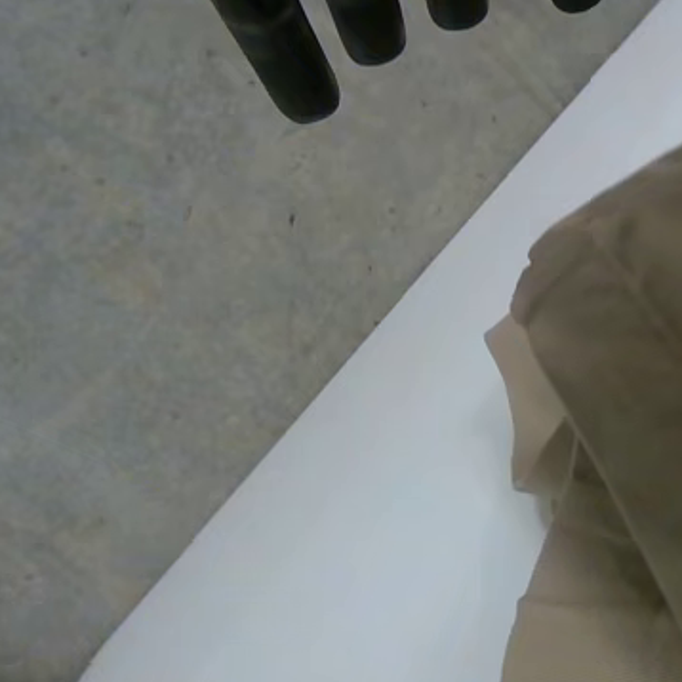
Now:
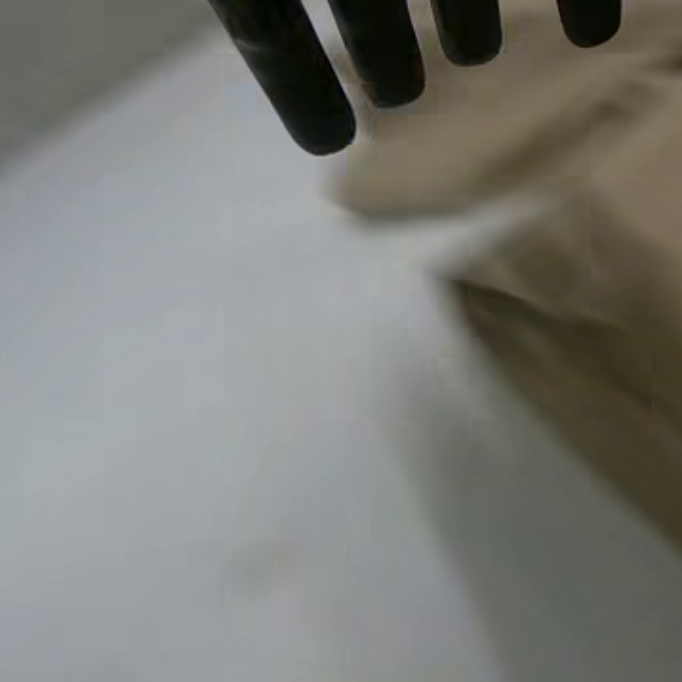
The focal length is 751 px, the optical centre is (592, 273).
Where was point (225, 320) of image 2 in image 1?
out of view
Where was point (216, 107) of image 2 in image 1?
[420, 403]
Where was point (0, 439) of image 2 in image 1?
out of view
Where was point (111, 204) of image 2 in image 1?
[326, 571]
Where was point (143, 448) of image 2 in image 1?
out of view
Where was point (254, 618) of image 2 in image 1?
out of view
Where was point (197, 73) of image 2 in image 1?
[380, 364]
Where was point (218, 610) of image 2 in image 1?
out of view
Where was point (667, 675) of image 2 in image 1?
out of view
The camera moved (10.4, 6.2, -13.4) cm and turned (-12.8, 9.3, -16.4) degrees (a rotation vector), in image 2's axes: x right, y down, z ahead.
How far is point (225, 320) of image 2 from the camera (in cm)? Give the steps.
In image 1: out of view, so can't triangulate
Depth by eye ≈ 37.3 cm
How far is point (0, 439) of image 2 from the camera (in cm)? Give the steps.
In image 1: out of view, so can't triangulate
Depth by eye ≈ 36.8 cm
